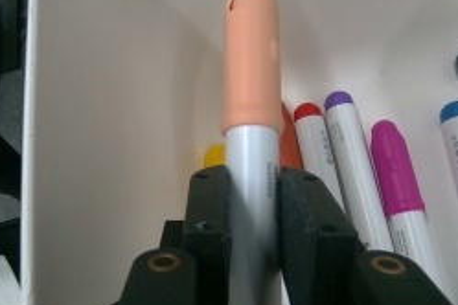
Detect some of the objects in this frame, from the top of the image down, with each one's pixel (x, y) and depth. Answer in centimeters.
- purple capped marker: [348, 144]; 19.4 cm
- orange marker: [289, 149]; 20.0 cm
- yellow marker: [216, 155]; 19.2 cm
- magenta capped marker: [403, 204]; 17.9 cm

